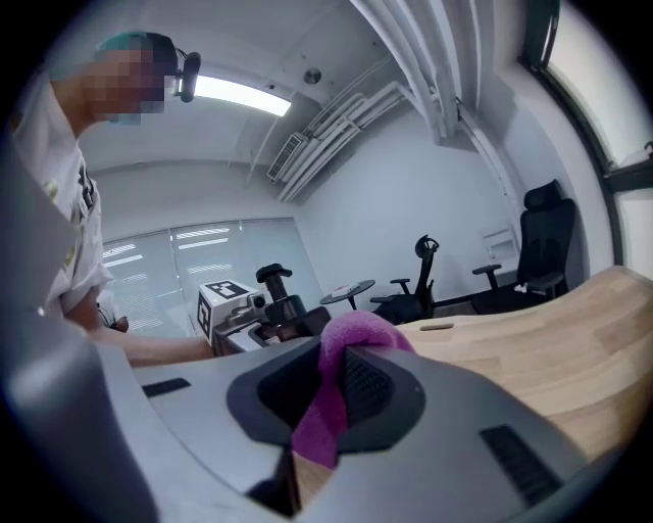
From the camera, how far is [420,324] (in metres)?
0.498

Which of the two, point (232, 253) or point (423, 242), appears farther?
point (232, 253)

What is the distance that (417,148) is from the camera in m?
1.512

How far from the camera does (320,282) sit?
9.868ft

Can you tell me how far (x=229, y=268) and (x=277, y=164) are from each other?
1.726 meters

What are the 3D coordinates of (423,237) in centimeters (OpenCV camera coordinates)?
(79.1, -20.9, 117.8)

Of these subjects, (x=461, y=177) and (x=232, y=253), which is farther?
(x=232, y=253)

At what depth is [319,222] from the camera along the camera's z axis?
2.785 m

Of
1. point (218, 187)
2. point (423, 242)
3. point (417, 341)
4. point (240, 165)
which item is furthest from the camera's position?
point (240, 165)

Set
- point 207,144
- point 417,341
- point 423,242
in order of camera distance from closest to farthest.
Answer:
point 417,341 → point 423,242 → point 207,144

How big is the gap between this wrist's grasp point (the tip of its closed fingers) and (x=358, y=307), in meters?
2.652

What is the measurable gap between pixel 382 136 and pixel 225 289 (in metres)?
2.527

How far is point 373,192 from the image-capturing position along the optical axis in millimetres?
2037

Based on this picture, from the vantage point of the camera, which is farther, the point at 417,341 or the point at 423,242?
the point at 423,242

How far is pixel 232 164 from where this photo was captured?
2.285 metres

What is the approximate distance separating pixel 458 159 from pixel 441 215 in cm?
69.3

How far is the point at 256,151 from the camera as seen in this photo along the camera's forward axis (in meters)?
2.135

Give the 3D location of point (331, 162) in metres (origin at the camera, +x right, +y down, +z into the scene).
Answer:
(0.016, -1.722, 2.403)

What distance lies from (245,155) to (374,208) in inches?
90.62

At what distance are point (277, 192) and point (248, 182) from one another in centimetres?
63.7

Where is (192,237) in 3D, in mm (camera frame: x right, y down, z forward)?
(-1948, -351, 1739)

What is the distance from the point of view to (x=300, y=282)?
8.868 feet

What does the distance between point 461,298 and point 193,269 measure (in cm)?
349.7

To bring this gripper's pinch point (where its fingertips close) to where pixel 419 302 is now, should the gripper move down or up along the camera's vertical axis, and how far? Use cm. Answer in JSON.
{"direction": "down", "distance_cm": 29.1}

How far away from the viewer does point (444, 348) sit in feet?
1.052

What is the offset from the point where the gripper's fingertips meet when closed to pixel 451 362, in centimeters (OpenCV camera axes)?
(29.0, 18.0, 15.9)

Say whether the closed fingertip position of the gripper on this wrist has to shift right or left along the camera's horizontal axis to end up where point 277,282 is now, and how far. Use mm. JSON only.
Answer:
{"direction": "left", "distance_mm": 68}
